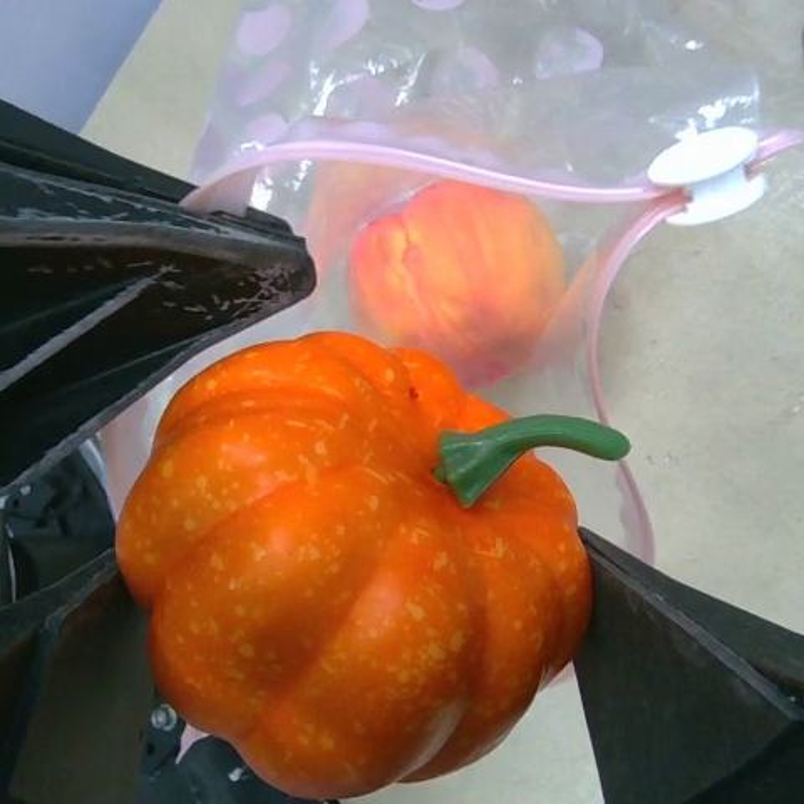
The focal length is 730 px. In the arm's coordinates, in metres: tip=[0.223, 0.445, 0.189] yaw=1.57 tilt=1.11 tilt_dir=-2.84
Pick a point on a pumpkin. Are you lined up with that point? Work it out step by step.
Pumpkin: at (354, 561)
Where the gripper would land if lowered vertically: (365, 540)
Gap right in the picture ~ 0.025 m
Gap up in the picture ~ -0.005 m
Picture right, in the arm's axes = (cos(yaw), sin(yaw)) = (cos(1.57), sin(1.57)) = (0.001, 1.000)
Picture up, in the arm's axes = (-sin(yaw), cos(yaw)) = (-1.000, 0.001)
Move = gap right * picture right + gap up * picture up = 0.025 * (0.001, 1.000) + (-0.005) * (-1.000, 0.001) = (0.005, 0.025) m
Goal = tip + move = (0.223, 0.445) + (0.005, 0.025) = (0.228, 0.470) m
Distance to move = sqrt(0.005**2 + 0.025**2) = 0.025 m
Lined up (within 0.02 m)? 0.025 >= 0.02, so no
